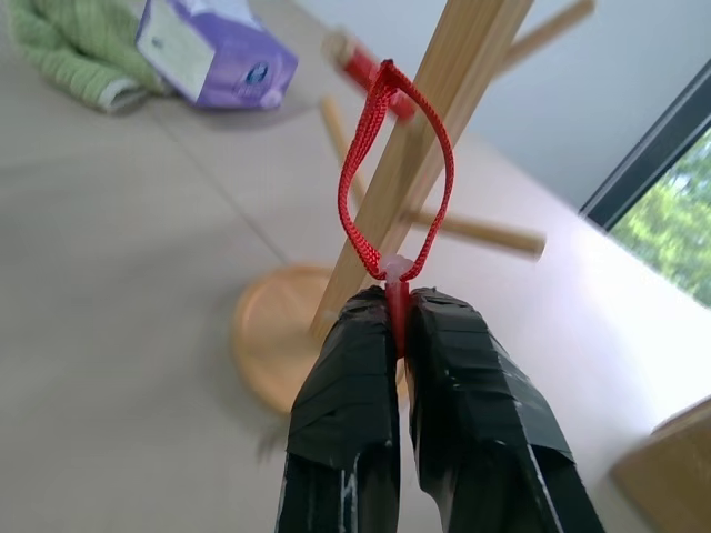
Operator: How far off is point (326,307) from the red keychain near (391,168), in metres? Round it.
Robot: 0.11 metres
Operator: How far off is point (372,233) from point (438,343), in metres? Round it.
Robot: 0.15 metres
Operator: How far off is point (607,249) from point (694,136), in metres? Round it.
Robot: 0.37 metres
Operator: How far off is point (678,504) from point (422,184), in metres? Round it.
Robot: 0.27 metres
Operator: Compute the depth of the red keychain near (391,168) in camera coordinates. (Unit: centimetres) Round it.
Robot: 19 centimetres
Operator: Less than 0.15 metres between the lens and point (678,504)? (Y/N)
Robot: N
